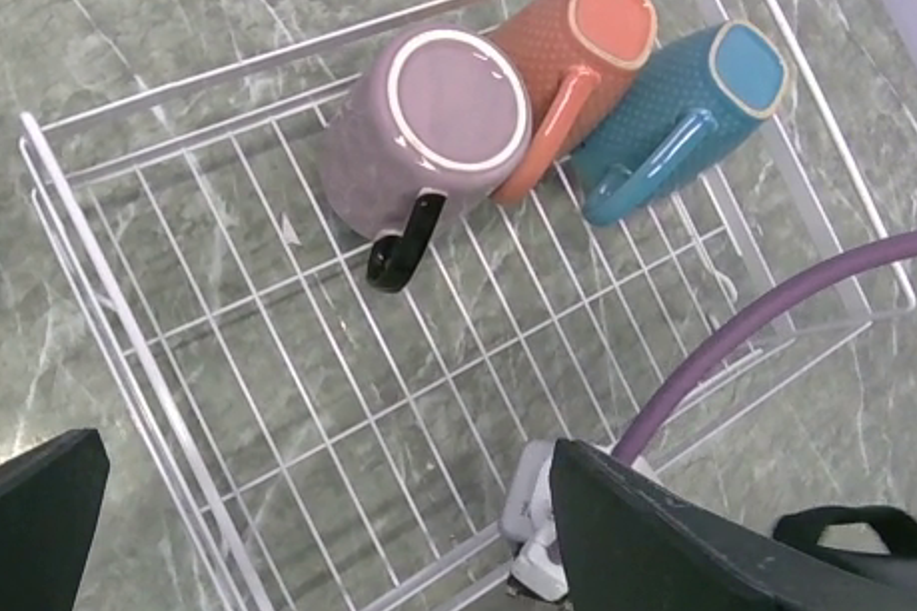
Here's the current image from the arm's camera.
<question>please estimate depth for the mauve cup at (432, 126)
(in centimetres) Digits only.</question>
<answer>35.5</answer>
<question>Tell me how wide the mauve cup at (432, 126) is. (in centimetres) Digits only.</question>
<answer>7.9</answer>
<question>Can u tell how long the mauve cup at (432, 126) is
(in centimetres) Digits only.</question>
<answer>11.5</answer>
